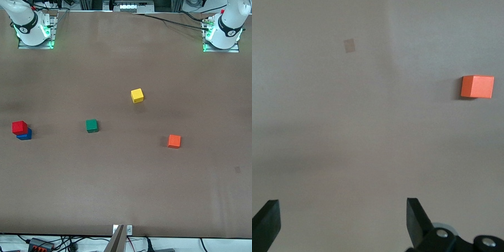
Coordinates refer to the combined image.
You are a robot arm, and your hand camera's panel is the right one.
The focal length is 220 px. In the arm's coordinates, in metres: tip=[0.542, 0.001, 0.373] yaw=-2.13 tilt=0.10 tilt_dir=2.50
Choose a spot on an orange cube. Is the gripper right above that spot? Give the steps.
Orange cube: pixel (477, 87)
Where the gripper would land: (355, 118)
Gap right in the image ≈ 0.276 m
Gap up in the image ≈ 0.076 m
Image right, in the arm's axes = (cos(yaw), sin(yaw)) = (cos(-2.13), sin(-2.13)) = (-0.531, -0.848)
Image up, in the arm's axes = (-sin(yaw), cos(yaw)) = (0.848, -0.531)
Move = gap right × image right + gap up × image up = 0.276 × (-0.531, -0.848) + 0.076 × (0.848, -0.531) = (-0.082, -0.274) m
New position = tip + move = (0.542, 0.001) + (-0.082, -0.274) = (0.460, -0.273) m
Length of the move = √((-0.082)² + (-0.274)²) = 0.286 m
Lined up (within 0.02 m)? 0.286 ≥ 0.02, so no
